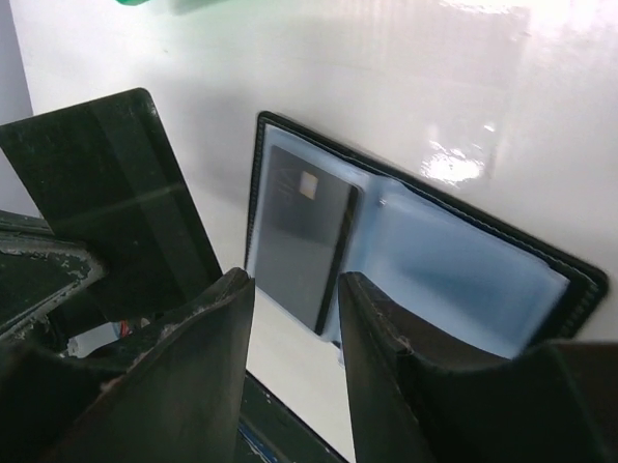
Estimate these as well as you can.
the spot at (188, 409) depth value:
0.067 m
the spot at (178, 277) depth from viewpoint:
0.159 m
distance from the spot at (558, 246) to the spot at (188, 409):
0.120 m
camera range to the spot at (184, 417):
0.065 m
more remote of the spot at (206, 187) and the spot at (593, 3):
the spot at (206, 187)
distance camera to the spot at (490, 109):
0.133 m
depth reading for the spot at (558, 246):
0.130 m
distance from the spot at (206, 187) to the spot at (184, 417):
0.216 m
